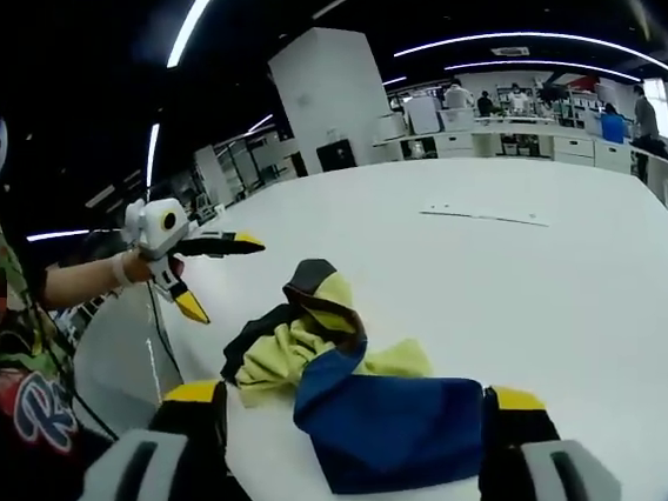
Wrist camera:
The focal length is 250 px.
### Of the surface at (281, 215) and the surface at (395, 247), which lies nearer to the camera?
surface at (395, 247)

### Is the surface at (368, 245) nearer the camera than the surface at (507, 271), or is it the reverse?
surface at (507, 271)

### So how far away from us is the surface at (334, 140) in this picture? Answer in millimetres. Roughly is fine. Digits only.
2762

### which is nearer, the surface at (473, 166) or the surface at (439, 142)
surface at (473, 166)

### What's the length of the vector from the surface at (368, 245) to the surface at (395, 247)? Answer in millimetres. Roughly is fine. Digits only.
59

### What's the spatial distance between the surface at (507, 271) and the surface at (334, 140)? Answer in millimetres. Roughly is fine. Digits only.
2833

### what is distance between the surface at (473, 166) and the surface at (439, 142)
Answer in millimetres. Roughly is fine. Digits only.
1515

